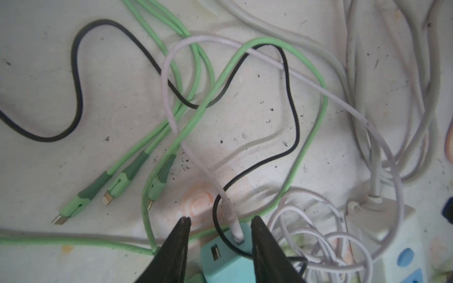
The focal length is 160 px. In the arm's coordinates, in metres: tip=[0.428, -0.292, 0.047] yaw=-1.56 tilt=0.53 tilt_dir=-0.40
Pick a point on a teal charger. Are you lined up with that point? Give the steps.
Teal charger: at (227, 267)
Where the gripper would land: (213, 213)
Gap right in the picture ≈ 0.007 m
Gap up in the picture ≈ -0.028 m
Picture right, in the arm's axes = (cos(yaw), sin(yaw)) = (cos(-1.56), sin(-1.56)) = (0.011, -1.000)
Picture up, in the arm's axes = (-sin(yaw), cos(yaw)) = (1.000, 0.011)
Move = gap right * picture right + gap up * picture up = 0.007 * (0.011, -1.000) + (-0.028) * (1.000, 0.011) = (-0.028, -0.007) m
Goal = tip + move = (0.428, -0.292) + (-0.028, -0.007) = (0.400, -0.299) m
Length of the move = sqrt((-0.028)^2 + (-0.007)^2) = 0.029 m
Lined up (within 0.02 m)? 0.029 >= 0.02, so no
